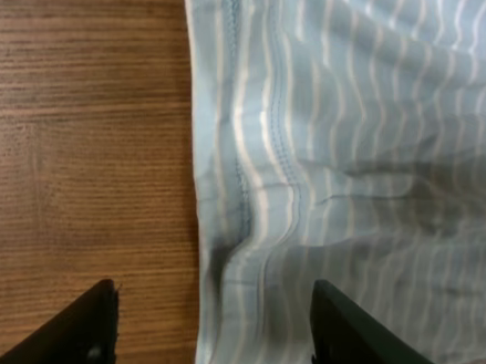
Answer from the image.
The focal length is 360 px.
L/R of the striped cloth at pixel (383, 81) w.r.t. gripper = right
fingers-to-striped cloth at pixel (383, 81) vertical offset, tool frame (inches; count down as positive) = -1.6
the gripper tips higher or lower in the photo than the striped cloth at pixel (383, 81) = lower
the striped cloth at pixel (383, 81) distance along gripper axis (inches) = 3.1
